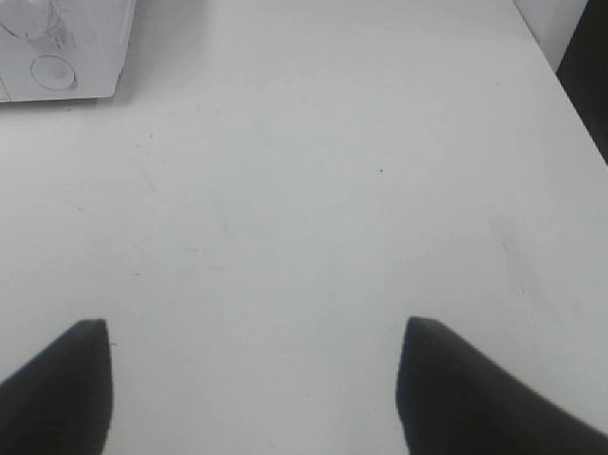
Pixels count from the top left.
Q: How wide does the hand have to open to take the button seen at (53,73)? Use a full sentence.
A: For the button seen at (53,73), the width is 0.035 m.
